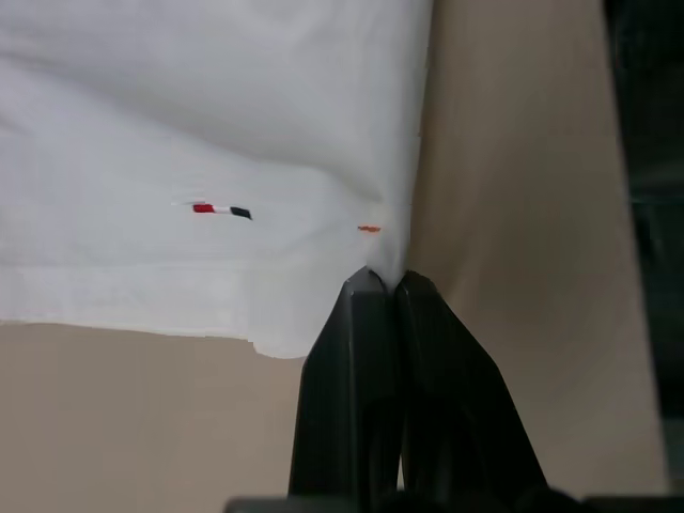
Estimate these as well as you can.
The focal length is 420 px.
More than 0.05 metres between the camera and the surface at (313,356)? Yes
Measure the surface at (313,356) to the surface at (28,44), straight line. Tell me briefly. About 0.173 metres, straight-line.
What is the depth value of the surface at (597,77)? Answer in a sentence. The surface at (597,77) sits about 0.114 metres away.
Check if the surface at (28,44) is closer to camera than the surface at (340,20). No
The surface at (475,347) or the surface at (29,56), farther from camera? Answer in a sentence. The farther one is the surface at (29,56).
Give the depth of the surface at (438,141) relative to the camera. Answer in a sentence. The depth is 0.122 metres.
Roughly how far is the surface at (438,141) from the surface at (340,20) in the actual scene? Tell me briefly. About 0.044 metres.
